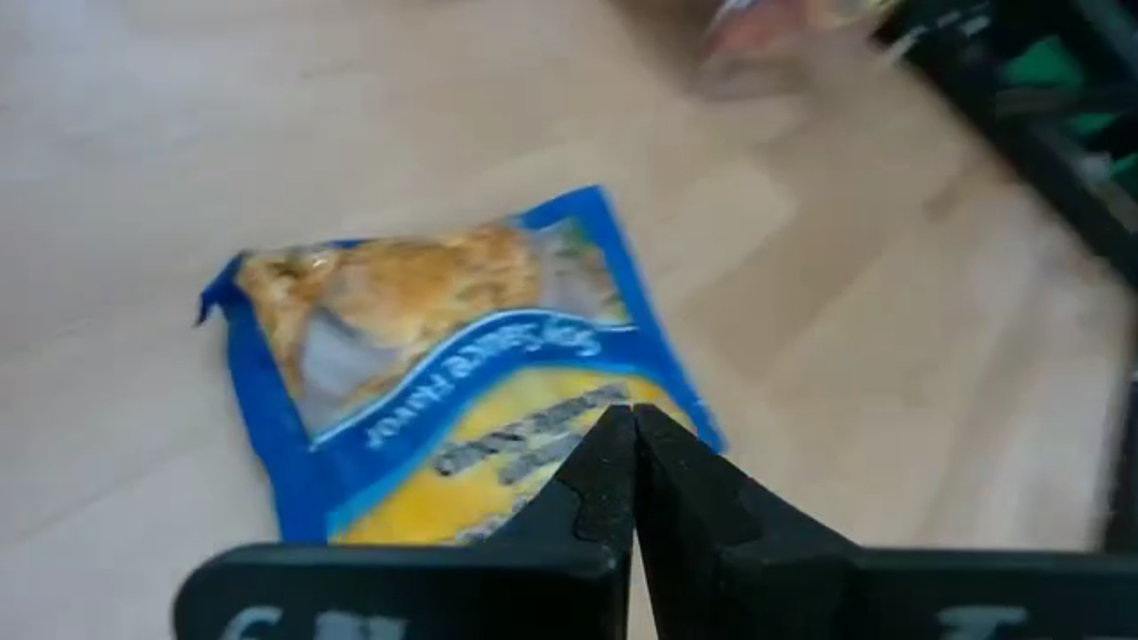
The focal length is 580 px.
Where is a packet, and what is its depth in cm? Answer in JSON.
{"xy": [436, 354], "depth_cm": 16.9}
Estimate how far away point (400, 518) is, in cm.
15.1
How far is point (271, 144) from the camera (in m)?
0.21
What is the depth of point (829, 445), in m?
0.27
